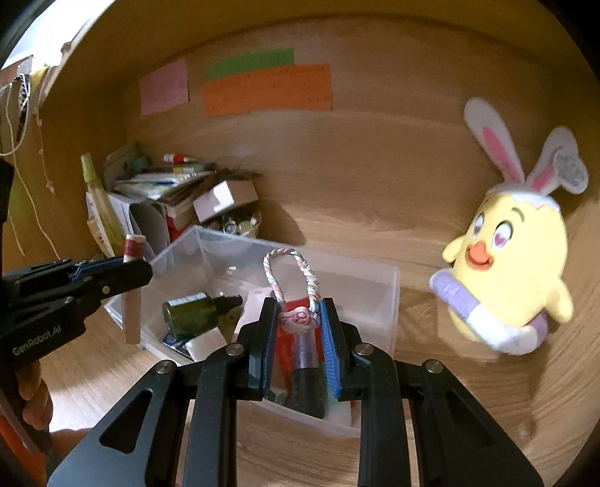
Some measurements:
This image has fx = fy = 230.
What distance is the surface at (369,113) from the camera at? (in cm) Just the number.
24.0
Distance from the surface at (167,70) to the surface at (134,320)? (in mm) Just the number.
416
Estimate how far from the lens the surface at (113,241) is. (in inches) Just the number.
11.9
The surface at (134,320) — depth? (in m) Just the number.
0.133
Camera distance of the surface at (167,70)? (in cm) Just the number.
27.5
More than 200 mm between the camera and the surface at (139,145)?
yes
